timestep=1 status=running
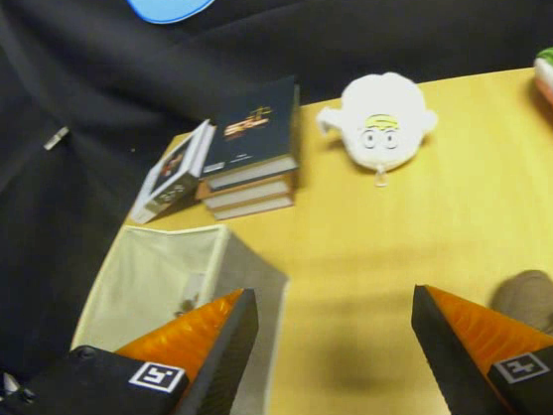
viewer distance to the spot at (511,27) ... 519 millimeters
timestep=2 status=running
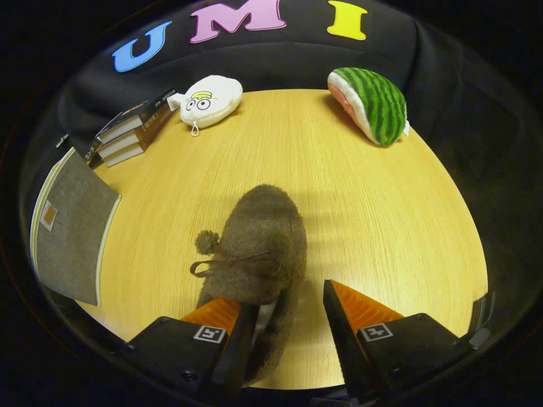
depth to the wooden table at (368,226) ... 206 millimeters
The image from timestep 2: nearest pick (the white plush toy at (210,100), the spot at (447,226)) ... the spot at (447,226)
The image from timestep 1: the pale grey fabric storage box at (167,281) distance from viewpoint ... 504 millimeters
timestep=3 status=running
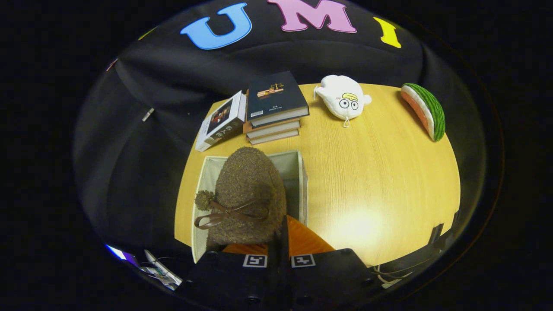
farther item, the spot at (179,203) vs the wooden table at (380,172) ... the spot at (179,203)
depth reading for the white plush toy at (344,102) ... 361 millimeters
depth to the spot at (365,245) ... 246 millimeters
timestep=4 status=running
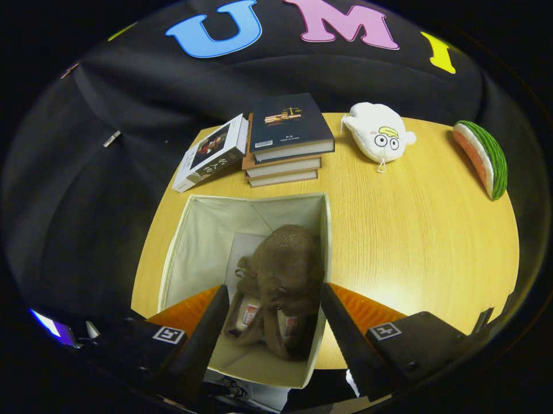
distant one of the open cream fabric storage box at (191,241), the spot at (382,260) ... the spot at (382,260)
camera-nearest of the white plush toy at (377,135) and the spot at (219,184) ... the white plush toy at (377,135)
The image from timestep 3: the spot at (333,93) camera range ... 371 millimeters
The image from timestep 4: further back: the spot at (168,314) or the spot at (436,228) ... the spot at (436,228)
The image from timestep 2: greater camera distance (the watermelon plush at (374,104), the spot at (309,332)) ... the watermelon plush at (374,104)
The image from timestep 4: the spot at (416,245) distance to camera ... 294 millimeters
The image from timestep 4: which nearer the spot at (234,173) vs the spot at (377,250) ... the spot at (377,250)
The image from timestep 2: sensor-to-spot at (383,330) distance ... 54 millimeters
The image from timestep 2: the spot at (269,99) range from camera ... 462 millimeters
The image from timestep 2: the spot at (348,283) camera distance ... 170 millimeters
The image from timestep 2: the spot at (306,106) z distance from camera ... 413 millimeters
